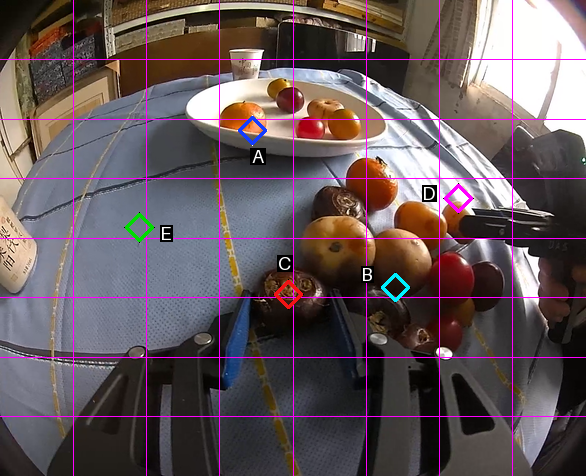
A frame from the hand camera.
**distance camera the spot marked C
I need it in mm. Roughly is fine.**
Roughly 111 mm.

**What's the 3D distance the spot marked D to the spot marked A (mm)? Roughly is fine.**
Roughly 257 mm.

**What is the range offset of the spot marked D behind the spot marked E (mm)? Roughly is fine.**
Roughly 75 mm.

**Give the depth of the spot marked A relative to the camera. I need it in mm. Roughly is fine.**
Roughly 190 mm.

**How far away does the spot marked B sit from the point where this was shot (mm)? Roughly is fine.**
Roughly 120 mm.

